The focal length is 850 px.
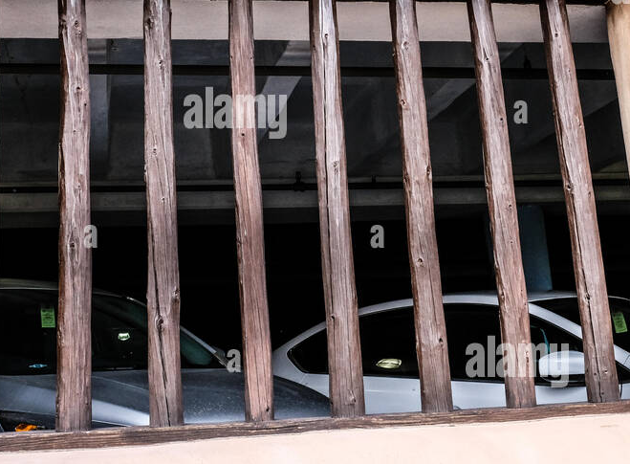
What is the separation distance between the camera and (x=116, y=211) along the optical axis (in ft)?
28.2

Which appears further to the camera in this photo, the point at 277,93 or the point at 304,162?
the point at 304,162

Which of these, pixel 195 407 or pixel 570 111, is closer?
pixel 570 111

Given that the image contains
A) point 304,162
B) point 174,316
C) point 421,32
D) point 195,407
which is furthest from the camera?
point 304,162

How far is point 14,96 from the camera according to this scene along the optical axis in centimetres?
732

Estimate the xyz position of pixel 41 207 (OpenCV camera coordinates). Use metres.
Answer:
(-2.67, -0.24, 8.13)

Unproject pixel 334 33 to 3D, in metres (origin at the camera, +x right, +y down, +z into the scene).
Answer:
(0.06, -0.65, 2.77)

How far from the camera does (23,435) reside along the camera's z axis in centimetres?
237

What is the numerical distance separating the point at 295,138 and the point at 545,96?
2.55 metres

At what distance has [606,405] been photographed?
277 cm

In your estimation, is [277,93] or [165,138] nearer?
[165,138]

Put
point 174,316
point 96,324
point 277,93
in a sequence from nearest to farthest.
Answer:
1. point 174,316
2. point 96,324
3. point 277,93

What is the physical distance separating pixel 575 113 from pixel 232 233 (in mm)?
7790

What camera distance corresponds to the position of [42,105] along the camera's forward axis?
294 inches

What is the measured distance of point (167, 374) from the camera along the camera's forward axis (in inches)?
97.7

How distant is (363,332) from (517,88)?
2.56m

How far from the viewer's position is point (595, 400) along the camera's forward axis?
283 centimetres

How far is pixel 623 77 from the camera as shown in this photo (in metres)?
3.08

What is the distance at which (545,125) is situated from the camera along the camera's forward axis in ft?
25.1

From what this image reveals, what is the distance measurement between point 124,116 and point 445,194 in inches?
133

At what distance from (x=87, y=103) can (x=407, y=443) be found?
1.36 m

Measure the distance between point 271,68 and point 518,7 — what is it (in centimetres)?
263

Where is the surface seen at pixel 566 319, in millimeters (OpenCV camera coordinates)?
(1465, 499, 5240)
